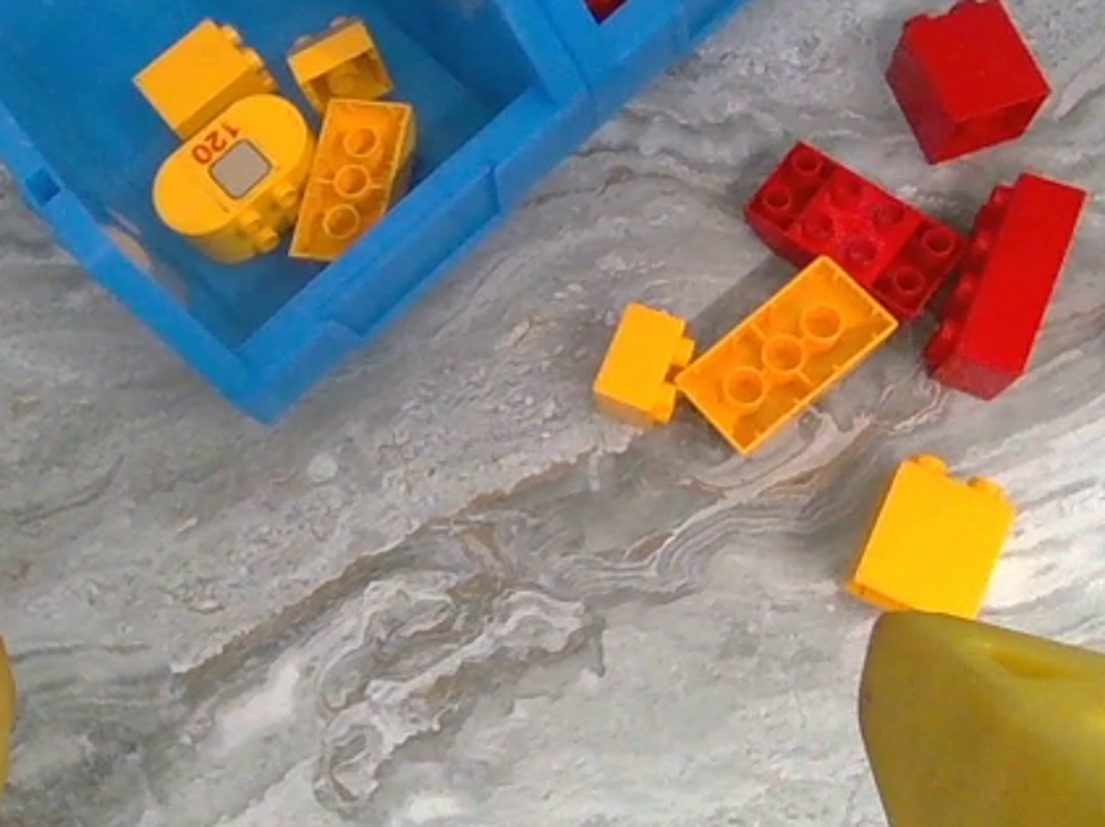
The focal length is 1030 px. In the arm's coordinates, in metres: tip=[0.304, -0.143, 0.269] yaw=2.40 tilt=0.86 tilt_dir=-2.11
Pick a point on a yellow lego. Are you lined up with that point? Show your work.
Yellow lego: pixel (818, 325)
Going straight down, the gripper lands at: (614, 703)
Error right in the image ≈ 0.074 m
Error up in the image ≈ 0.112 m
Image right, in the arm's axes = (cos(yaw), sin(yaw)) = (cos(2.40), sin(2.40)) = (-0.737, 0.675)
Image up, in the arm's axes = (-sin(yaw), cos(yaw)) = (-0.675, -0.737)
Move = error right × image right + error up × image up = 0.074 × (-0.737, 0.675) + 0.112 × (-0.675, -0.737) = (-0.130, -0.033) m
New position = tip + move = (0.304, -0.143) + (-0.130, -0.033) = (0.174, -0.176) m
Distance to move = √((-0.130)² + (-0.033)²) = 0.134 m
Lined up (within 0.02 m)? 0.134 ≥ 0.02, so no
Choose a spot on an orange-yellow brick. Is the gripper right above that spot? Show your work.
Orange-yellow brick: pixel (941, 529)
Going straight down, the gripper lands at: (614, 703)
Error right in the image ≈ 0.096 m
Error up in the image ≈ 0.045 m
Image right, in the arm's axes = (cos(yaw), sin(yaw)) = (cos(2.40), sin(2.40)) = (-0.737, 0.675)
Image up, in the arm's axes = (-sin(yaw), cos(yaw)) = (-0.675, -0.737)
Move = error right × image right + error up × image up = 0.096 × (-0.737, 0.675) + 0.045 × (-0.675, -0.737) = (-0.101, 0.032) m
New position = tip + move = (0.304, -0.143) + (-0.101, 0.032) = (0.203, -0.111) m
Distance to move = √((-0.101)² + 0.032²) = 0.106 m
Lined up (within 0.02 m)? 0.106 ≥ 0.02, so no
